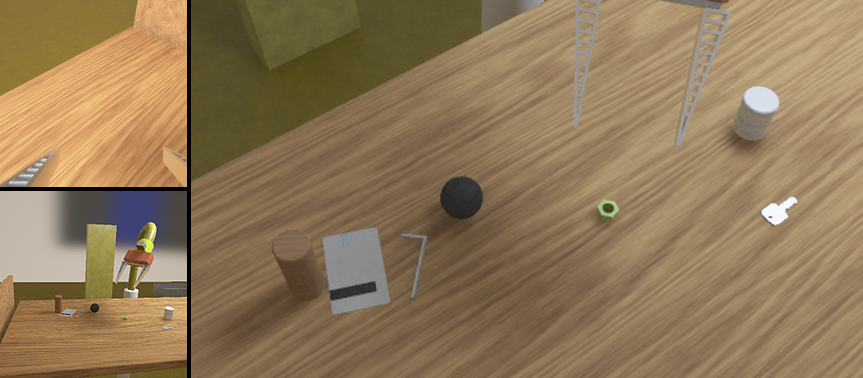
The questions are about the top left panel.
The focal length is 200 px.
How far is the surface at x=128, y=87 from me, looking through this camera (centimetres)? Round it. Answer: 45 centimetres.
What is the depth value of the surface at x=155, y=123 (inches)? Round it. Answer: 15 inches.
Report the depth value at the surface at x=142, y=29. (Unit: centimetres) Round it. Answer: 66 centimetres.
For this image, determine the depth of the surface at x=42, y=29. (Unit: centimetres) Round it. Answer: 253 centimetres.
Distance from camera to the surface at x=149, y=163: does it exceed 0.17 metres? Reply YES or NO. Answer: YES.
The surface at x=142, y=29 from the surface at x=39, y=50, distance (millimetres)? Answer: 1725 millimetres.
